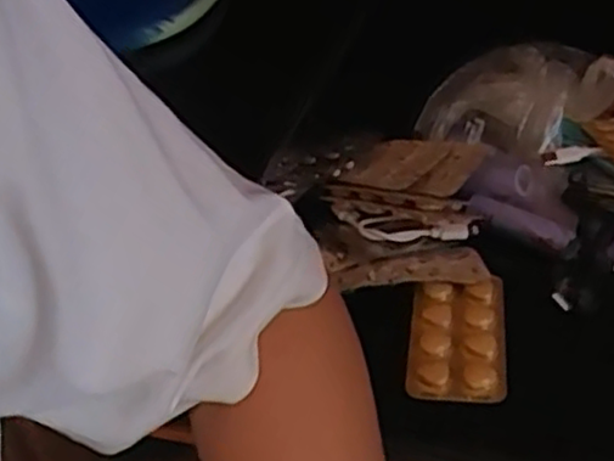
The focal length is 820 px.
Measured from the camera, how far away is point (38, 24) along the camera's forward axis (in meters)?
0.250

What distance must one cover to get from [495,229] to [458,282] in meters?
0.050

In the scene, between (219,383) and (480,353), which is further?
(480,353)

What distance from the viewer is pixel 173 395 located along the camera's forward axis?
0.983 ft

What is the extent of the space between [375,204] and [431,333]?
9.2 cm

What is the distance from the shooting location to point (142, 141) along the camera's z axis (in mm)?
274

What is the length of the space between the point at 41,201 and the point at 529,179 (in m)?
0.300

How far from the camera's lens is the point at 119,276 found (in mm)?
273

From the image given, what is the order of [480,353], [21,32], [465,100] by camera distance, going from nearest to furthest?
1. [21,32]
2. [480,353]
3. [465,100]

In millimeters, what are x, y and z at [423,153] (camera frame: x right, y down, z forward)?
(73, -48, 509)

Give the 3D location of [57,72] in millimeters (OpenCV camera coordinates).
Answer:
(-76, -48, 251)

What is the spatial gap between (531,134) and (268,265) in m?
0.245

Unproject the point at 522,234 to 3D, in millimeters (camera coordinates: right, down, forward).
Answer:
(120, 2, 458)

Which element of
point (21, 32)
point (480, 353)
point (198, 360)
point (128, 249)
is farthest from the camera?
point (480, 353)

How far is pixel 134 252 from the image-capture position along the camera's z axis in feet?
0.901

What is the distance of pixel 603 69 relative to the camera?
0.441 m

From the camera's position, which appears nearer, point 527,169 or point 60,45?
point 60,45

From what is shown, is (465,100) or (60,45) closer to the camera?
(60,45)

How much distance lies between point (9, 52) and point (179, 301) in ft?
0.324

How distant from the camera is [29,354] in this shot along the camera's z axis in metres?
0.270

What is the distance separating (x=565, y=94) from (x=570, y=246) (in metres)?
0.103

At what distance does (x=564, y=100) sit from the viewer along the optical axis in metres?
0.489

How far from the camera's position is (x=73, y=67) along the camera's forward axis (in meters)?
0.255
